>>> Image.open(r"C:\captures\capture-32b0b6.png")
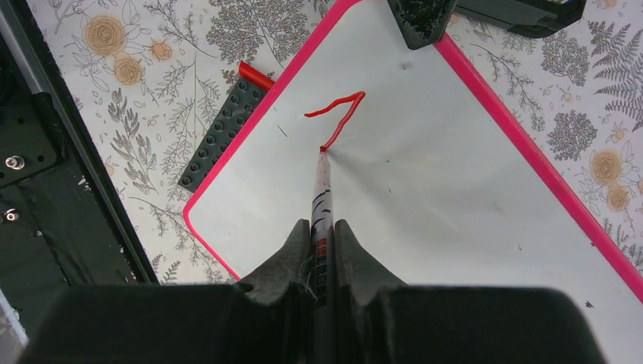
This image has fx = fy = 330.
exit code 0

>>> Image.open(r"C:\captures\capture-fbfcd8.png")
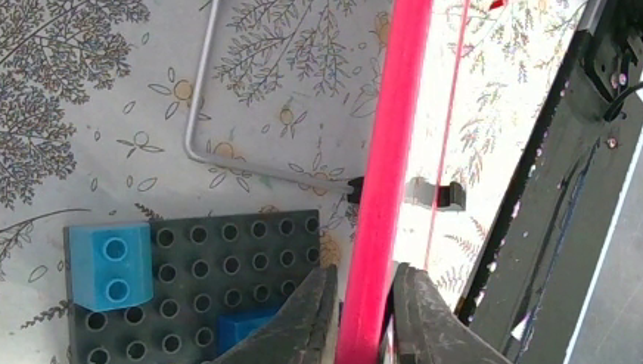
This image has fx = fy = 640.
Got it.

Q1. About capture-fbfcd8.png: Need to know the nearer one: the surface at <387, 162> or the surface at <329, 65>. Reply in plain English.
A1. It's the surface at <387, 162>.

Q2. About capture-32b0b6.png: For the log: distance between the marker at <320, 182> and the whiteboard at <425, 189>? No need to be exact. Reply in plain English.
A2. Best guess: 2 inches.

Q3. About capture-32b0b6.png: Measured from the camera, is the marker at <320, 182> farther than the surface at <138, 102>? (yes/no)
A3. No

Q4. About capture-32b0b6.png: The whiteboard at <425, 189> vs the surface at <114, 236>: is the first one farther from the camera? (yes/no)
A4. No

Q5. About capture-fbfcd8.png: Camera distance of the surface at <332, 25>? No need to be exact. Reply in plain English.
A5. Close to 14 inches.

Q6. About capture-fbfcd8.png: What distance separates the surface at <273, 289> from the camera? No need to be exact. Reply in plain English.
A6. 13 inches from the camera.

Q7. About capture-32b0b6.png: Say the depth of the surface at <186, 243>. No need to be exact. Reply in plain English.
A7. Close to 14 inches.

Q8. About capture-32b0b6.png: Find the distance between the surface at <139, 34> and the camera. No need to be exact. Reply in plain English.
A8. I'd say 13 inches.

